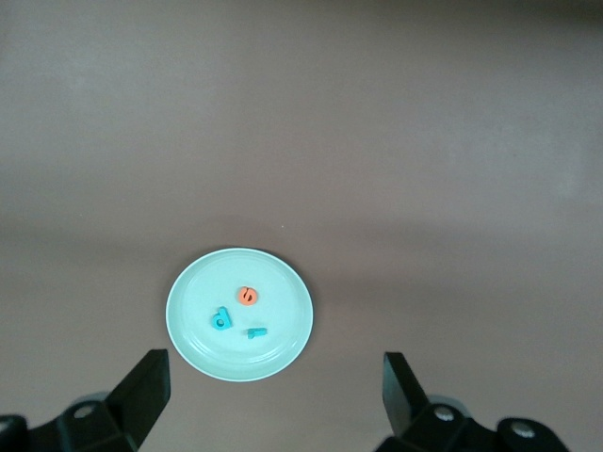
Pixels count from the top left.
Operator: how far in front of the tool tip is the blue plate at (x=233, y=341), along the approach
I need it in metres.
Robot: 0.346
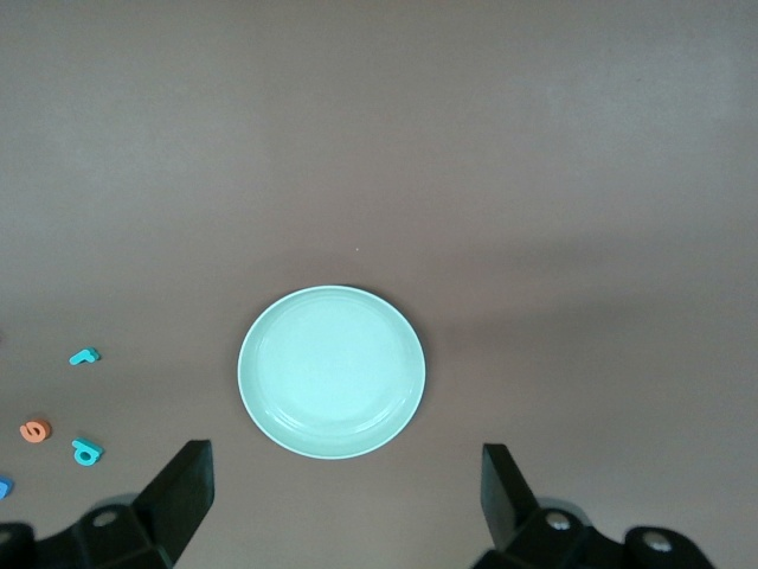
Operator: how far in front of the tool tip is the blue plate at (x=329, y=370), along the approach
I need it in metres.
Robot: 0.336
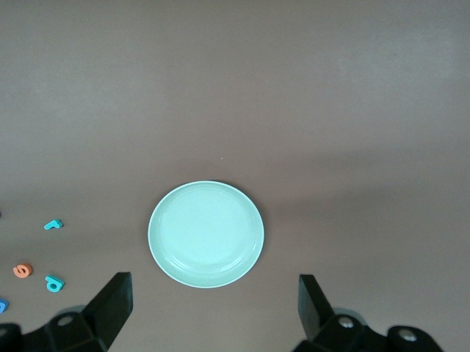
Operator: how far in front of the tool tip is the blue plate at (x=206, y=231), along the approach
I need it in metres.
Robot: 0.336
